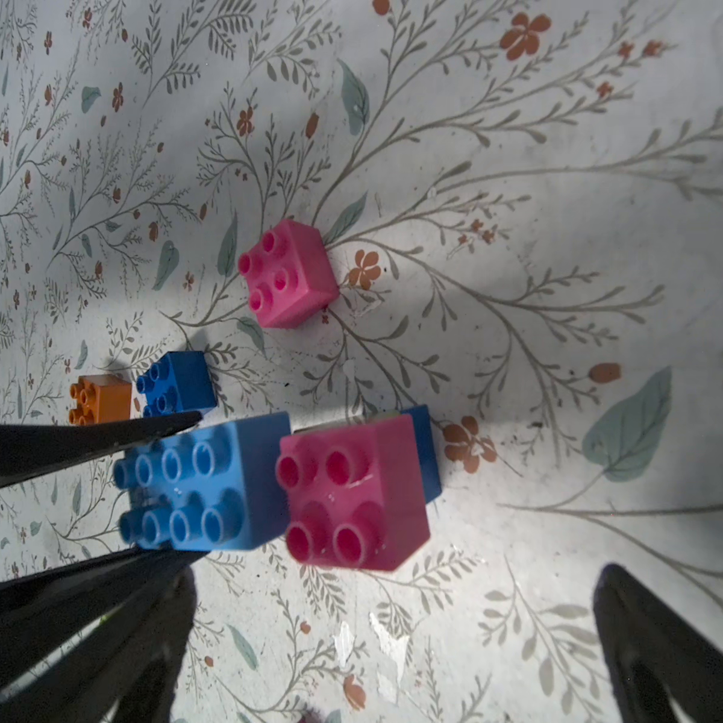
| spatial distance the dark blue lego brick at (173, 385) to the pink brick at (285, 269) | 10 centimeters |
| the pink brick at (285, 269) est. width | 4 centimeters |
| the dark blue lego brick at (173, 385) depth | 21 centimeters |
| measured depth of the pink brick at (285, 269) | 16 centimeters |
